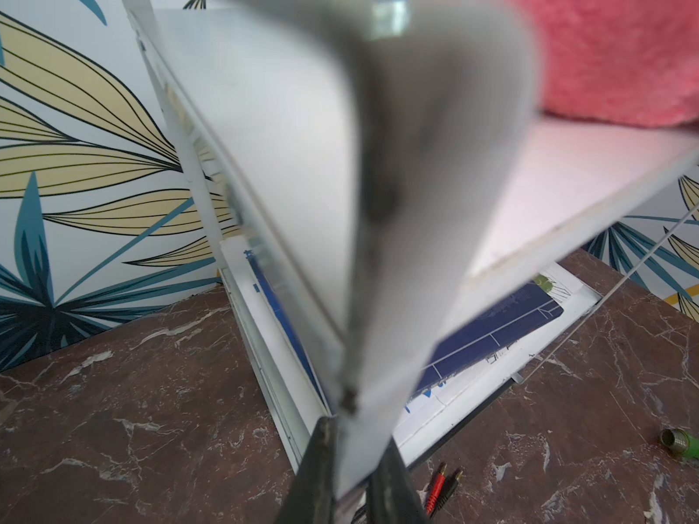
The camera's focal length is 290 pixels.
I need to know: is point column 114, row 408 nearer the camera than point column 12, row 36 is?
no
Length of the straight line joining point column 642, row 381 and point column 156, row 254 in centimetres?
70.3 cm
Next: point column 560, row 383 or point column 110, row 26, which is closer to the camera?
point column 110, row 26
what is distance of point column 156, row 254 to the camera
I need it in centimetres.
40.7 cm
